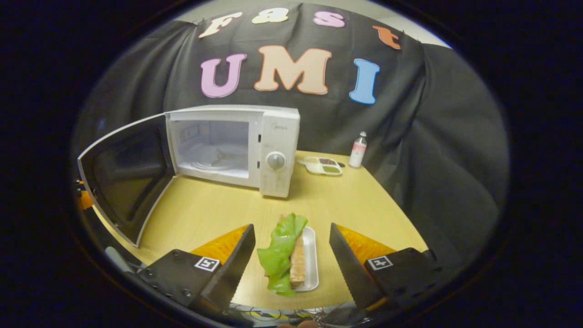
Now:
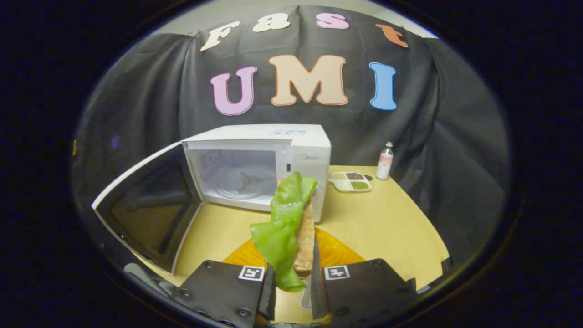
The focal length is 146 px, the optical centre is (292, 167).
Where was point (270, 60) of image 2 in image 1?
[260, 49]
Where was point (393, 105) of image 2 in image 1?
[372, 100]
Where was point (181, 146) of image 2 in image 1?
[163, 117]
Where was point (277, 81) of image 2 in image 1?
[263, 68]
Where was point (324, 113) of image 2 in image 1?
[303, 101]
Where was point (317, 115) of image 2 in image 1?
[296, 102]
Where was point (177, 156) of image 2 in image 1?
[159, 125]
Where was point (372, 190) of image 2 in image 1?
[343, 175]
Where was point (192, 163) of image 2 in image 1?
[171, 135]
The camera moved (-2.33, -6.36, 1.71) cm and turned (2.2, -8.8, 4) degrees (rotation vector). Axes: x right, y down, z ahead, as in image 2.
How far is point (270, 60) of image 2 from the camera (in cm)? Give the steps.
Match in image 1: (260, 49)
Lens distortion: too large to triangulate
Estimated depth ≈ 54.0 cm
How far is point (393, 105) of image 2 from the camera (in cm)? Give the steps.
Match in image 1: (372, 100)
Lens distortion: too large to triangulate
Estimated depth ≈ 57.1 cm
